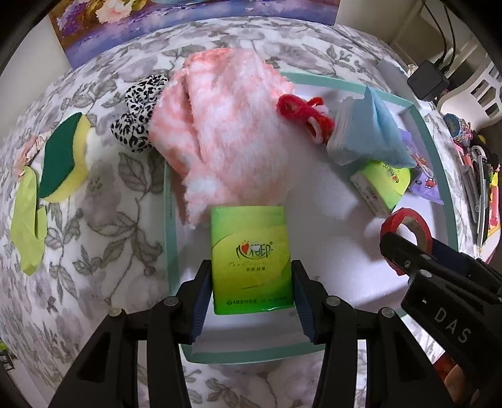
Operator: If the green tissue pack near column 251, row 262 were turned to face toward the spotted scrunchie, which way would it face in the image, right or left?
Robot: left
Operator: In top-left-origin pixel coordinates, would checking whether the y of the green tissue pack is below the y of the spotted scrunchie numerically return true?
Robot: no
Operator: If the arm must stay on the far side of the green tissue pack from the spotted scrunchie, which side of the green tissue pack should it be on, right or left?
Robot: right
